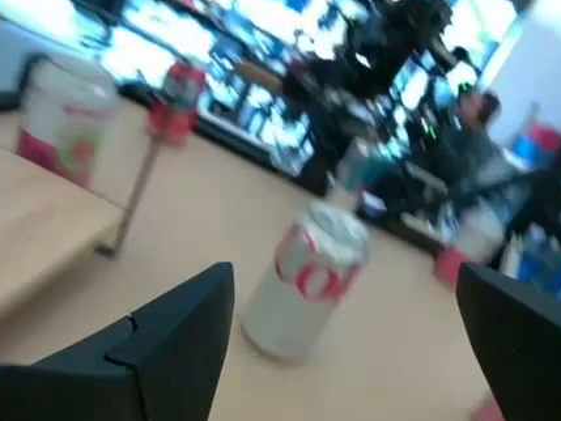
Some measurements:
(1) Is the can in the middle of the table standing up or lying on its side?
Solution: Standing upright
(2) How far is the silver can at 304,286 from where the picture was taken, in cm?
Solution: Close to 33.0 centimetres.
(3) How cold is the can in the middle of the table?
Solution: The photo can't show the can's temperature, so I can't tell.
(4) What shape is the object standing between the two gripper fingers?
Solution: A cylinder
